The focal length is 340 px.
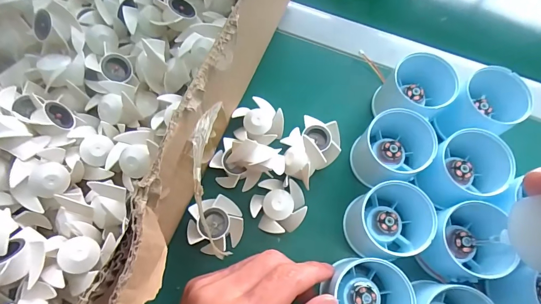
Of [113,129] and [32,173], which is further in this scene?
[113,129]

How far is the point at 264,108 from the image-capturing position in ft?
0.983

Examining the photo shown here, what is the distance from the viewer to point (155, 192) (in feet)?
0.560

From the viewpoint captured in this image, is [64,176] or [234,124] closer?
[64,176]

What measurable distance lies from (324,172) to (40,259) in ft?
0.697

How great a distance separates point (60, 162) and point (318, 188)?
0.654ft

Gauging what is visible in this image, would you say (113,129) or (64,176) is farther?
(113,129)

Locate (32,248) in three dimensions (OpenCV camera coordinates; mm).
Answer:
(-146, 59, 209)

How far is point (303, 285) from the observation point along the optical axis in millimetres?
210

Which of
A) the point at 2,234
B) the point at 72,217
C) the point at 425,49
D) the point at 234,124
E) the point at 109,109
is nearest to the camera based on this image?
the point at 2,234

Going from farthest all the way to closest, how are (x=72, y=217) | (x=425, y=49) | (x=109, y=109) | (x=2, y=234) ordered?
(x=425, y=49) > (x=109, y=109) > (x=72, y=217) > (x=2, y=234)

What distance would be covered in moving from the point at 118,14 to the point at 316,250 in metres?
0.255

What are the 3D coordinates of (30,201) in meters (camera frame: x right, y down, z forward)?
(-0.163, 0.034, 0.232)

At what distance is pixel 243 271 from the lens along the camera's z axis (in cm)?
21.9

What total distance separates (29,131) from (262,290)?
19.3 cm

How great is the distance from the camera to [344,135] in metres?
0.307

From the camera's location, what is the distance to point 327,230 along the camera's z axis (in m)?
0.280

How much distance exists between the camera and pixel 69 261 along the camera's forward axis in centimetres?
21.4

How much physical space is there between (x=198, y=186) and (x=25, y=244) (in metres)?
0.111

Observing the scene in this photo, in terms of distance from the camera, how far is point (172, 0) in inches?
11.08

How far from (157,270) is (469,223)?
0.233 m

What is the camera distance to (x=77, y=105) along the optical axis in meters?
0.279

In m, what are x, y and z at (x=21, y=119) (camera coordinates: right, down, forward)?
(-0.175, -0.023, 0.239)
